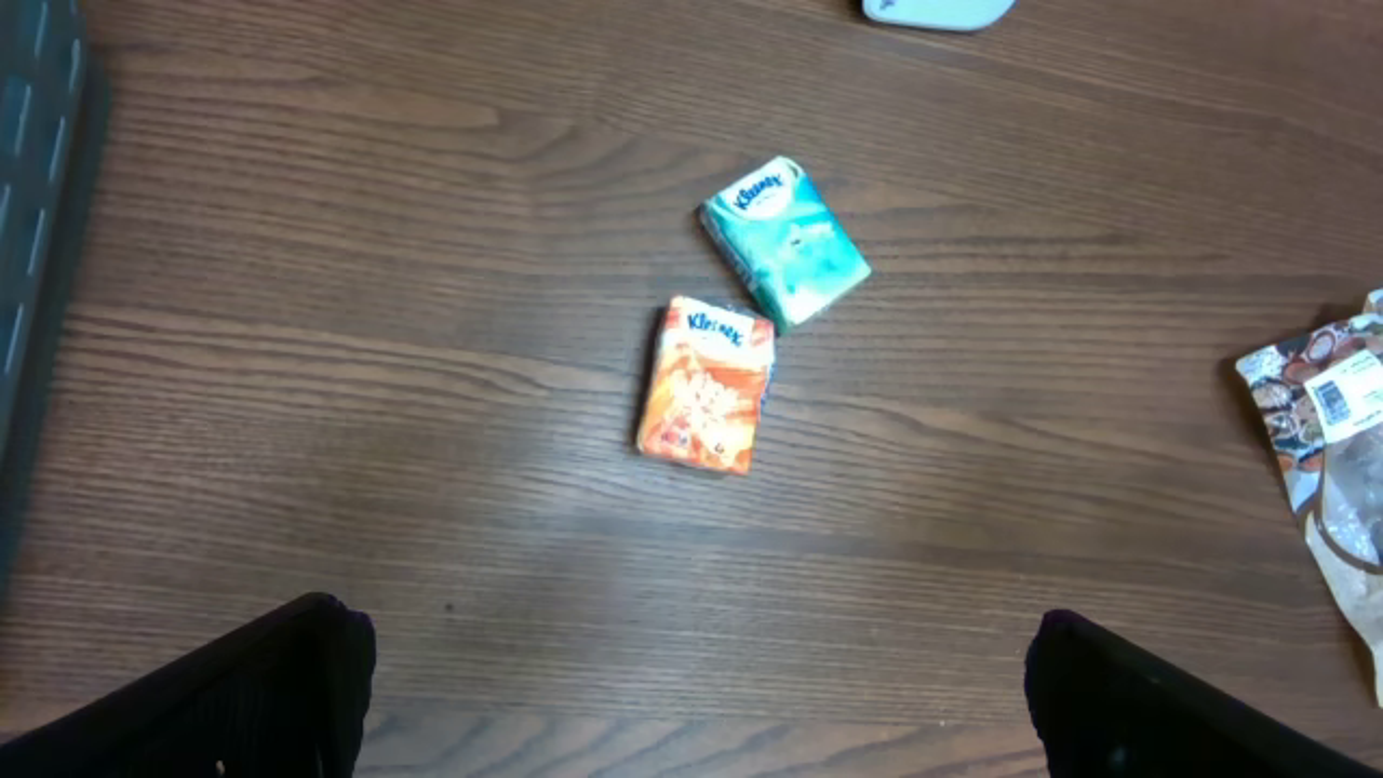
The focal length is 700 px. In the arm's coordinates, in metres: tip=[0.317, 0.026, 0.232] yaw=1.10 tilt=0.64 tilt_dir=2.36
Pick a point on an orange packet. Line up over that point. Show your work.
Orange packet: pixel (714, 364)
Going straight down, the gripper lands at: (576, 537)
Error right in the picture ≈ 0.058 m
Error up in the picture ≈ 0.079 m
Picture right, in the arm's axes = (cos(yaw), sin(yaw)) = (cos(1.10), sin(1.10)) = (0.454, 0.891)
Picture up, in the arm's axes = (-sin(yaw), cos(yaw)) = (-0.891, 0.454)
Move = error right × picture right + error up × picture up = 0.058 × (0.454, 0.891) + 0.079 × (-0.891, 0.454) = (-0.044, 0.088) m
Target = tip + move = (0.317, 0.026) + (-0.044, 0.088) = (0.273, 0.114) m
Length of the move = √((-0.044)² + 0.088²) = 0.098 m
Lined up before moving (within 0.02 m)? 0.098 ≥ 0.02, so no
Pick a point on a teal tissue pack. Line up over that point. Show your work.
Teal tissue pack: pixel (770, 223)
Going straight down, the gripper lands at: (576, 537)
Error right in the picture ≈ 0.085 m
Error up in the picture ≈ 0.150 m
Picture right, in the arm's axes = (cos(yaw), sin(yaw)) = (cos(1.10), sin(1.10)) = (0.454, 0.891)
Picture up, in the arm's axes = (-sin(yaw), cos(yaw)) = (-0.891, 0.454)
Move = error right × picture right + error up × picture up = 0.085 × (0.454, 0.891) + 0.150 × (-0.891, 0.454) = (-0.095, 0.144) m
Target = tip + move = (0.317, 0.026) + (-0.095, 0.144) = (0.222, 0.170) m
Length of the move = √((-0.095)² + 0.144²) = 0.173 m
Lined up before moving (within 0.02 m)? 0.173 ≥ 0.02, so no
